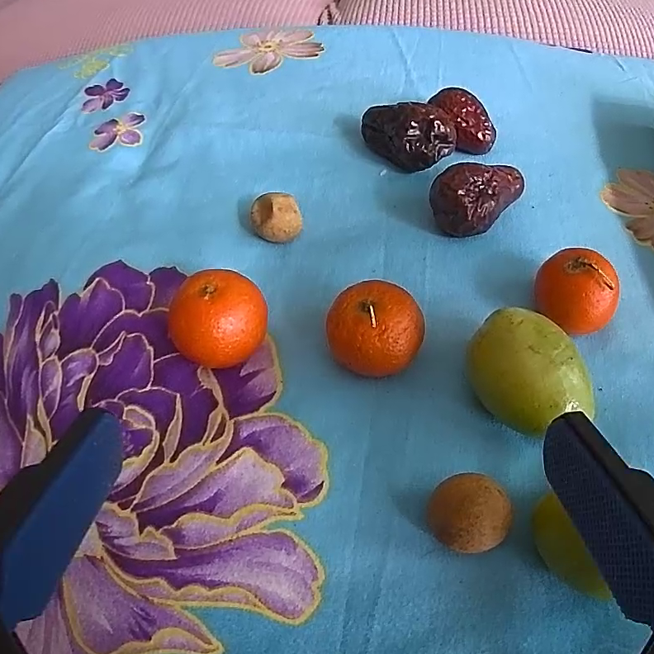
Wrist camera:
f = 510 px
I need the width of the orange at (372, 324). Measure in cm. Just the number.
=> 3.4
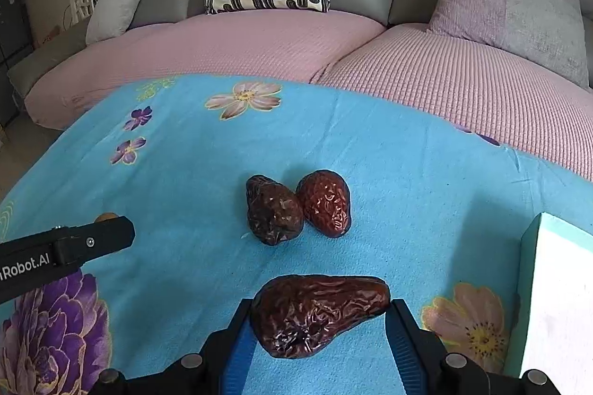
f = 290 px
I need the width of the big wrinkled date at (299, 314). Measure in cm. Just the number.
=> 2.9
